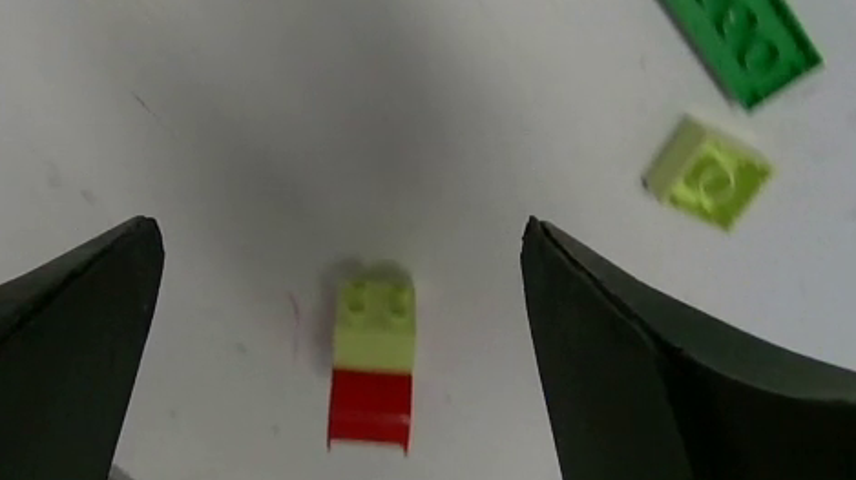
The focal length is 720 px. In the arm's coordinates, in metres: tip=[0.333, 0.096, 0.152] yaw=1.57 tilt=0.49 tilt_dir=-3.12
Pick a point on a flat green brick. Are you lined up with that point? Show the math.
Flat green brick: at (734, 17)
Going straight down, the gripper lands at: (360, 55)
Error right in the picture ≈ 0.138 m
Error up in the picture ≈ 0.020 m
Picture right, in the arm's axes = (cos(yaw), sin(yaw)) = (cos(1.57), sin(1.57)) = (0.001, 1.000)
Picture up, in the arm's axes = (-sin(yaw), cos(yaw)) = (-1.000, 0.001)
Move = error right × picture right + error up × picture up = 0.138 × (0.001, 1.000) + 0.020 × (-1.000, 0.001) = (-0.020, 0.138) m
Target = tip + move = (0.333, 0.096) + (-0.020, 0.138) = (0.313, 0.234) m
Length of the move = √((-0.020)² + 0.138²) = 0.139 m
Lined up (within 0.02 m)? 0.139 ≥ 0.02, so no
